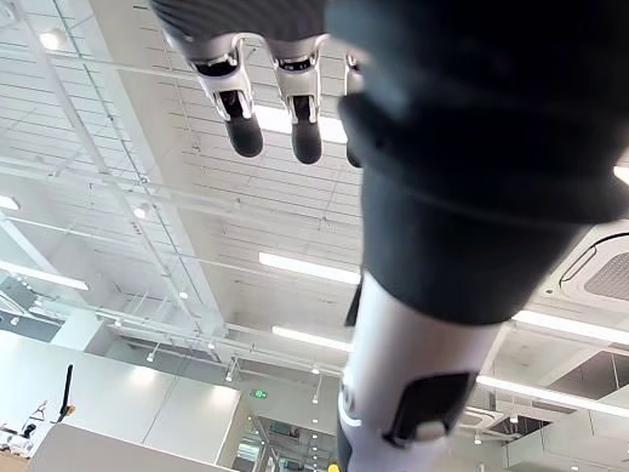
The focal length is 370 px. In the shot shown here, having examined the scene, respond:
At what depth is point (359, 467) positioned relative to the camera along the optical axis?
7.4 cm

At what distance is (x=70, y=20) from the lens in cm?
225.2

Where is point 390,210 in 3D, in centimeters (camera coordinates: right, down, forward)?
(1.1, -0.4, 5.4)

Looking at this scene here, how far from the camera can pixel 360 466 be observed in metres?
0.07

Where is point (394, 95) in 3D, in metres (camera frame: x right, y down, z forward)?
(0.011, -0.020, 0.051)

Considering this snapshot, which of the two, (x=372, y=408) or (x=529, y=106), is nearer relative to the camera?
(x=529, y=106)

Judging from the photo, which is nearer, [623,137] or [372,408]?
[623,137]

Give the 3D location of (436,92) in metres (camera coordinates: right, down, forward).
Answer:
(0.016, -0.019, 0.047)

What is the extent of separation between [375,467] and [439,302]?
40 mm

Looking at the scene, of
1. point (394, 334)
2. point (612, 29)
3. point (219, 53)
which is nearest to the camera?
point (612, 29)

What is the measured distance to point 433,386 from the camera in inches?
2.38

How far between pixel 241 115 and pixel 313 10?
0.243 ft

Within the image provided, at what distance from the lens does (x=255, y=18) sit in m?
0.07

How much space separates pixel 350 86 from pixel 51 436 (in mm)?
1383

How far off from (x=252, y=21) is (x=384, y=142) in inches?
1.63

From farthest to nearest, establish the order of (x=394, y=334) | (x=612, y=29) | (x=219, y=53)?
(x=219, y=53) → (x=394, y=334) → (x=612, y=29)

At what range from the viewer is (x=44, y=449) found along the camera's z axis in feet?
3.57

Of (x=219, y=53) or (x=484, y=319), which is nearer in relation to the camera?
(x=484, y=319)

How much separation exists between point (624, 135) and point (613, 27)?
0.043 feet

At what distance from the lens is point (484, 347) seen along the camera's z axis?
6.0 centimetres

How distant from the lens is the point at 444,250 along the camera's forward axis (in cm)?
5.1

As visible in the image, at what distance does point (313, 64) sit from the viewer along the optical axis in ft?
0.38
